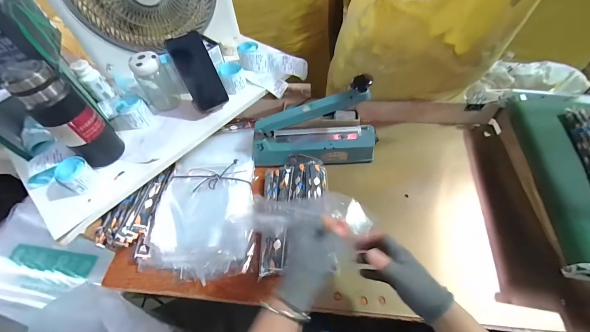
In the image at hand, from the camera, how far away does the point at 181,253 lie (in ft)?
1.74

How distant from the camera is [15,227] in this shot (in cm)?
77.4

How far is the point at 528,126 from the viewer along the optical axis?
0.57 m

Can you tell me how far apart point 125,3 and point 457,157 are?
2.891 ft

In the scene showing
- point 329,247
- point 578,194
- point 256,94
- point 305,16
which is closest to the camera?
point 329,247

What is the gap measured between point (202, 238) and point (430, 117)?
26.22 inches

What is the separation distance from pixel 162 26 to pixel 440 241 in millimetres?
884

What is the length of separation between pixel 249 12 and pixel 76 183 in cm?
91.7

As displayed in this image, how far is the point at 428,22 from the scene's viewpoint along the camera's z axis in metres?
0.53

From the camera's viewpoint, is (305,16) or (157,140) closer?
(157,140)

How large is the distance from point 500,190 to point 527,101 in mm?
219

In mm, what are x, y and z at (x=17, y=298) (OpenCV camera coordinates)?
(-765, 365, 712)

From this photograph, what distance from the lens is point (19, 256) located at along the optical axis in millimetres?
741

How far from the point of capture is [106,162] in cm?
55.3

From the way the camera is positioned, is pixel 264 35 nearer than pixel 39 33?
No

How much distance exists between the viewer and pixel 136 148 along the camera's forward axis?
0.58 metres

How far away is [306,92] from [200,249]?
471mm

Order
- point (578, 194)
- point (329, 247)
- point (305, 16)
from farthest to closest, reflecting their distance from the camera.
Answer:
point (305, 16) > point (578, 194) > point (329, 247)

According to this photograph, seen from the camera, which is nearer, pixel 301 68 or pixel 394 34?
pixel 394 34

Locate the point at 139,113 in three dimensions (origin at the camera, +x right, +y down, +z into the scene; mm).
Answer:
(-357, -121, 591)

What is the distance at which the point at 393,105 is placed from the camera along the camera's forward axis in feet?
2.47

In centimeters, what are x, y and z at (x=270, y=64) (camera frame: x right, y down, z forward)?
(-6.6, -27.7, 70.2)

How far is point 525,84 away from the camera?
91.1 centimetres
